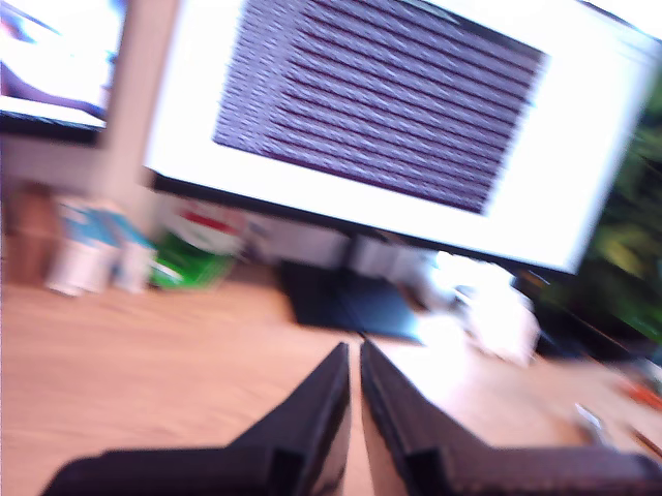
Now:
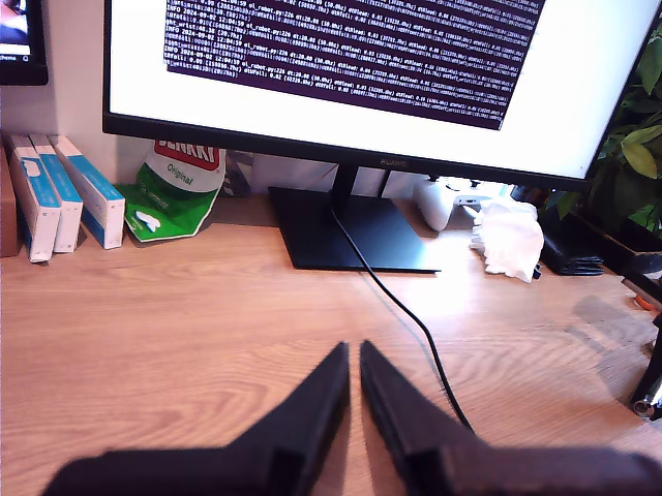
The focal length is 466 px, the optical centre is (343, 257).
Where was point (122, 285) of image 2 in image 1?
[137, 321]
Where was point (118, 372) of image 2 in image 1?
[122, 389]
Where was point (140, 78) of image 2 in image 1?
[183, 148]
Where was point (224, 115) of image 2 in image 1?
[249, 184]
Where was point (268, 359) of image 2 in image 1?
[260, 396]
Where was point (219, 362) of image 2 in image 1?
[215, 393]
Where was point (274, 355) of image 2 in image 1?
[267, 395]
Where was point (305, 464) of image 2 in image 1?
on the gripper
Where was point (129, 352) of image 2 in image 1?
[135, 374]
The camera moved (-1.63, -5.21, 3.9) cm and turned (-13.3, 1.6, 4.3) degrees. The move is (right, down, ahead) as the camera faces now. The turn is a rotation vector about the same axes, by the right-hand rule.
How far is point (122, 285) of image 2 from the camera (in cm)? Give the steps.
Same point in image 1: (137, 321)
Lens distortion: small
With the camera's turn undone = (137, 321) rotated by (13.3, -1.6, -4.3) degrees = (124, 228)
Parallax in y = 228 − 285 = -57 px
Pixels from centre = 228 − 257 = -29 px
Depth = (focal length × move down − pixels from centre × move ahead) ÷ parallax = (466 × (-5.21) − (-29) × 3.9) ÷ (-57) = (-2427.86 − (-113.1)) ÷ (-57) = -2314.76 ÷ (-57) = 40.6 cm
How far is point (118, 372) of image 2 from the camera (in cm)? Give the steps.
Same point in image 1: (122, 389)
Lens distortion: small
With the camera's turn undone = (122, 389) rotated by (13.3, -1.6, -4.3) degrees = (122, 295)
Parallax in y = 295 − 372 = -77 px
Pixels from centre = 295 − 257 = 38 px
Depth = (focal length × move down − pixels from centre × move ahead) ÷ parallax = (466 × (-5.21) − 38 × 3.9) ÷ (-77) = (-2427.86 − 148.2) ÷ (-77) = -2576.06 ÷ (-77) = 33.5 cm
